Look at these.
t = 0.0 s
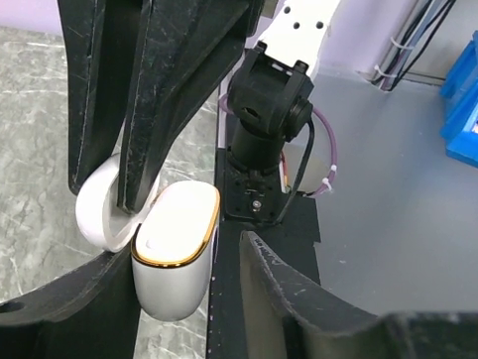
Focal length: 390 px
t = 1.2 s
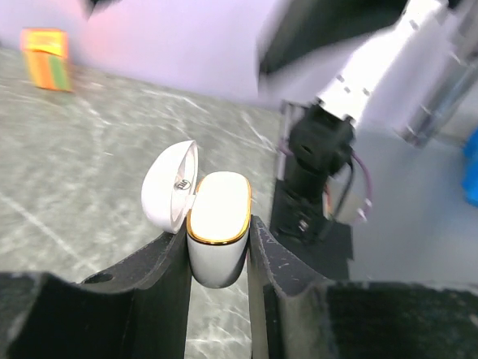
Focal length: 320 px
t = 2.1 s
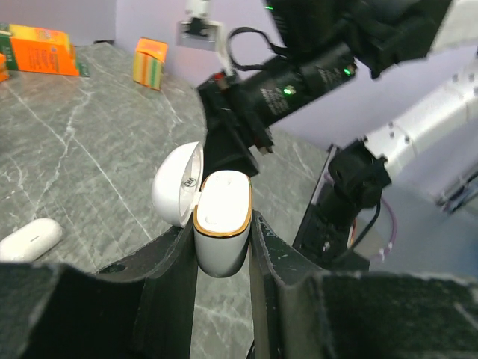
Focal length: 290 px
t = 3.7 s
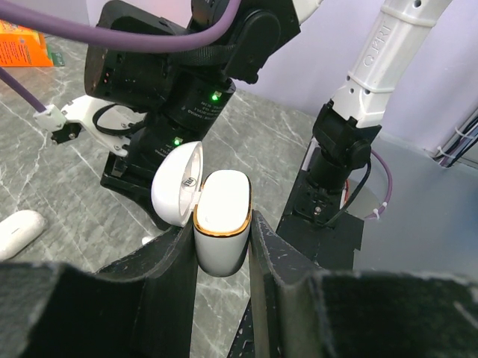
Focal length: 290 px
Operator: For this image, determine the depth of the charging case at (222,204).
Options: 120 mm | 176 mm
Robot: 120 mm
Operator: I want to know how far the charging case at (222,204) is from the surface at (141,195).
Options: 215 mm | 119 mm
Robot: 215 mm
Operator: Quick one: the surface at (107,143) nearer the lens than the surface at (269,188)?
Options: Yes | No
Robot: Yes
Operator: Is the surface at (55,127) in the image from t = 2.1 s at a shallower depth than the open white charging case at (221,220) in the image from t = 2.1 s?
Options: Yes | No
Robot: No
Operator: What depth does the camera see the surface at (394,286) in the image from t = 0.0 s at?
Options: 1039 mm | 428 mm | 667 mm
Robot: 428 mm
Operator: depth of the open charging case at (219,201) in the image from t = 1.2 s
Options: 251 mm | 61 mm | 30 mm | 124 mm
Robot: 124 mm
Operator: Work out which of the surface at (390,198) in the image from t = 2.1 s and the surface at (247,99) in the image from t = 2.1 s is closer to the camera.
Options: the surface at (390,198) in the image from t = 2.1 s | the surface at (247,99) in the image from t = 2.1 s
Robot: the surface at (247,99) in the image from t = 2.1 s
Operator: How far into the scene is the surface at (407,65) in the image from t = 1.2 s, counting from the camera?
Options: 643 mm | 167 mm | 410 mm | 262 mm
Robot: 643 mm
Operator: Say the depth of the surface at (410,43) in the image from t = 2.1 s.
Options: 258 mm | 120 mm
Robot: 258 mm
